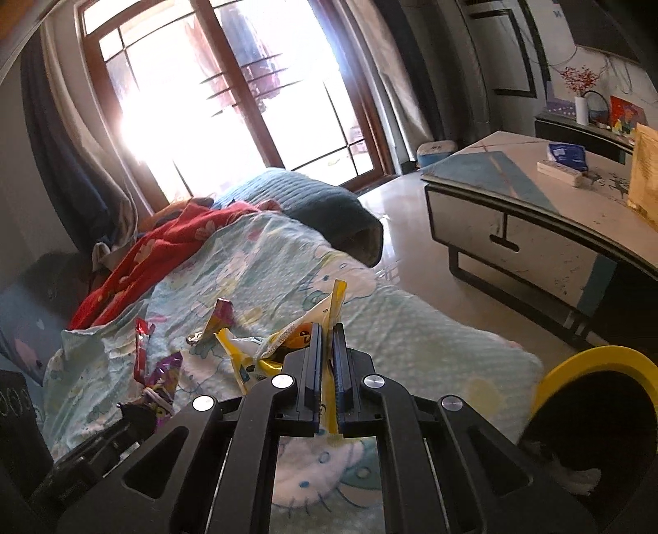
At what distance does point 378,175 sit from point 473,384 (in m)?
2.06

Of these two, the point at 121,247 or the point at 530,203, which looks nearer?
the point at 530,203

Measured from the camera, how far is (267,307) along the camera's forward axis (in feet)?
0.91

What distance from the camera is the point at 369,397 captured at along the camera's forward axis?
75mm

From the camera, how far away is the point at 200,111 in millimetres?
1253

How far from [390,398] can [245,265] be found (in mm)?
333

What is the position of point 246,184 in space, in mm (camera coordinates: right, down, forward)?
(-430, -455, 1248)

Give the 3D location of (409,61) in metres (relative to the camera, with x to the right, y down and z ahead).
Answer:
(0.588, -1.491, 1.271)

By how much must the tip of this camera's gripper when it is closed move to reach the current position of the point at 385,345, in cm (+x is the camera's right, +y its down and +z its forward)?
(4.4, 2.3, 6.0)

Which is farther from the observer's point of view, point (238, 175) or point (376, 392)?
point (238, 175)

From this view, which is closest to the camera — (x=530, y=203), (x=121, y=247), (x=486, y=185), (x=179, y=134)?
(x=530, y=203)

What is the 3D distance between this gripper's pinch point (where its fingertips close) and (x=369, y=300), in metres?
0.11

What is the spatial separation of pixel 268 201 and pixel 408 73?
1461mm

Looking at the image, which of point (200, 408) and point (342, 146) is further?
point (342, 146)

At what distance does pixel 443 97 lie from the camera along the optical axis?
151.6cm

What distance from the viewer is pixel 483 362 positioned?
149mm

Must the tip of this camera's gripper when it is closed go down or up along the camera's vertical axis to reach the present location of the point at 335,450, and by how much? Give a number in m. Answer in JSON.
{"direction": "down", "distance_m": 0.084}

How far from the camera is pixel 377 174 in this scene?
197.1cm

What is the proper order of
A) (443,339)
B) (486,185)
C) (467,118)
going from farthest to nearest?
1. (467,118)
2. (486,185)
3. (443,339)

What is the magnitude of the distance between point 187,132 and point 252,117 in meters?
0.45

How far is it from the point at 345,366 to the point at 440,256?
113.4 cm

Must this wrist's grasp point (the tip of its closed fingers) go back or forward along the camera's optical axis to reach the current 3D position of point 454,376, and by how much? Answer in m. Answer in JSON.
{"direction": "forward", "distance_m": 0.020}

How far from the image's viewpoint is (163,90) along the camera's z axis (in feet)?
3.46

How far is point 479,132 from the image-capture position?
1571 mm

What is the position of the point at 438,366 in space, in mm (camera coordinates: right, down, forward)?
(79, 69, 159)

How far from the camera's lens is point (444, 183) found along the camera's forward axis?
27.20 inches

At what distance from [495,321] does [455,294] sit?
0.668ft
